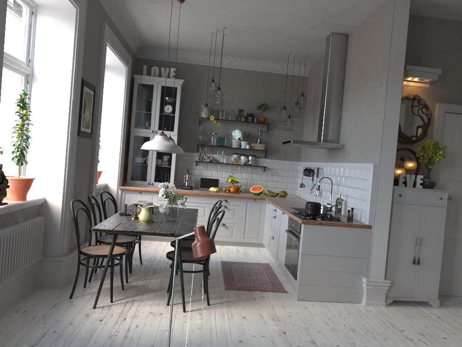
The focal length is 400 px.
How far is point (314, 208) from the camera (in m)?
4.391
